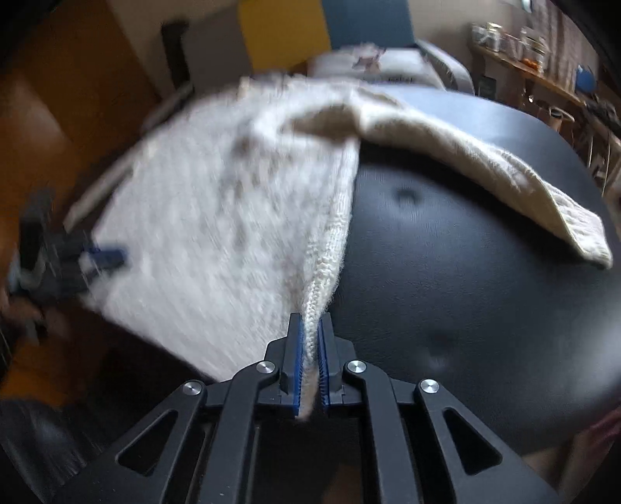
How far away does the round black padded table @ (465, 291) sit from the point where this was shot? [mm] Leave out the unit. 143
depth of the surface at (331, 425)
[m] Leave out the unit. 0.123
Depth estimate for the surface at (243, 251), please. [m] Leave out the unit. 0.188
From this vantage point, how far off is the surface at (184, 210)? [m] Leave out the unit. 0.236
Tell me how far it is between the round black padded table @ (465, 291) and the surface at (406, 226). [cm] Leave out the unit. 7.0
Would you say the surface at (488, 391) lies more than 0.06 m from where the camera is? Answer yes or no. yes
